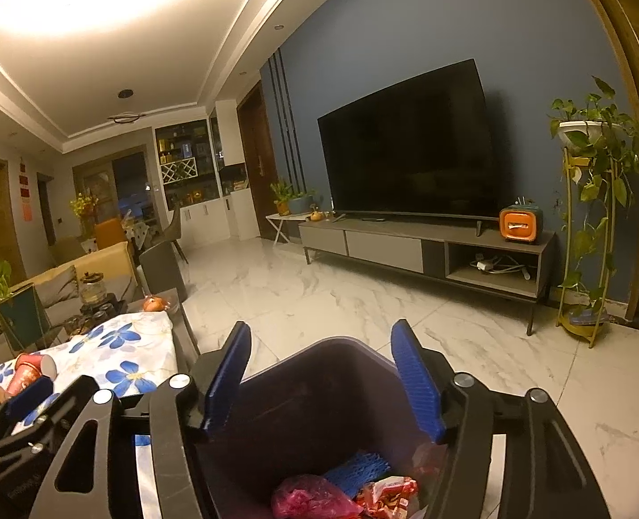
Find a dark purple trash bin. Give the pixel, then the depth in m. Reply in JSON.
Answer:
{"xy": [313, 396], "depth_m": 0.325}

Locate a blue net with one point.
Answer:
(357, 468)

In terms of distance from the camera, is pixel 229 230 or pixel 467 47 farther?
pixel 229 230

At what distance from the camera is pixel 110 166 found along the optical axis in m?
3.798

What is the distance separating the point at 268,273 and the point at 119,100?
11.493 ft

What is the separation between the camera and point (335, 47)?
6.124ft

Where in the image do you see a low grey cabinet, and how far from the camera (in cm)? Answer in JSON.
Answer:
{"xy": [420, 249], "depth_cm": 138.0}

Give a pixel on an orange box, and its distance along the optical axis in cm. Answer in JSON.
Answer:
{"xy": [518, 224], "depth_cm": 91.7}

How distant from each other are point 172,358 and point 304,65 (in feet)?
9.424

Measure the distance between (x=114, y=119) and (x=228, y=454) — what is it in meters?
4.123

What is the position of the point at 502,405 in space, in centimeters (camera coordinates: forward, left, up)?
(6.1, -5.5, -4.4)

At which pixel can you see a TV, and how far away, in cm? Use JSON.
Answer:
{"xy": [411, 146], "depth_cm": 150.4}

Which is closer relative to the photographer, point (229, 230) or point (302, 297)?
point (302, 297)

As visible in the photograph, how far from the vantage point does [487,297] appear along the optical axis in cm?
130.9

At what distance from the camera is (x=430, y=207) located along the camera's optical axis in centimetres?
154.6

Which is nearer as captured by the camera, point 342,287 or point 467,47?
point 467,47

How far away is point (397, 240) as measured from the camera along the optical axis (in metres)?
1.507

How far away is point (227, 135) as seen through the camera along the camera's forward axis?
4186 millimetres

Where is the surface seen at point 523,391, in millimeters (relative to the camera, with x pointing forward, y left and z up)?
(675, -701, -452)

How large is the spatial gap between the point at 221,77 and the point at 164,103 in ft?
4.257

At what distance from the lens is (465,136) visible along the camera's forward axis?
3.853 feet

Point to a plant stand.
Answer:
(607, 224)

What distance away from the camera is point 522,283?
3.237ft
